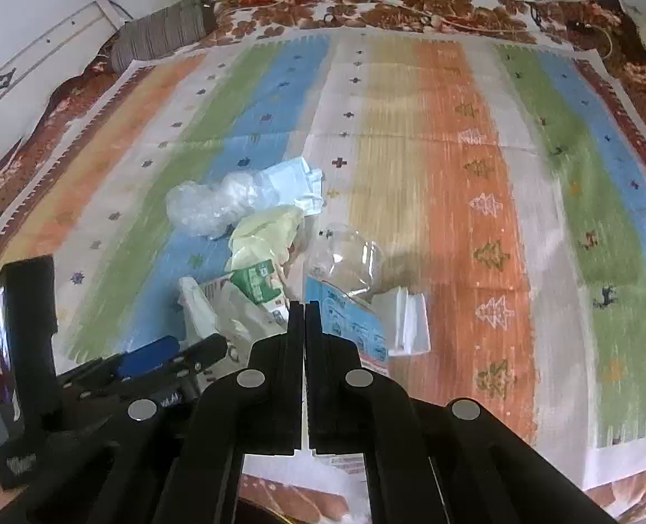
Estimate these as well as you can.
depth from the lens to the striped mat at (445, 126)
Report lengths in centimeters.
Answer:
Approx. 46.9 cm
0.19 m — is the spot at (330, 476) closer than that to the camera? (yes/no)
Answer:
No
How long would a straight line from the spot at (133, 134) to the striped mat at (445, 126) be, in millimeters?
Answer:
Approx. 594 mm
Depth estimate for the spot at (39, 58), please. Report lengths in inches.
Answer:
Approx. 29.5 in
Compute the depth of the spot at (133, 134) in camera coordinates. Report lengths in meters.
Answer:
Approx. 0.595 m
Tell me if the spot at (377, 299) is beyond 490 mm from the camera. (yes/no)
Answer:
No
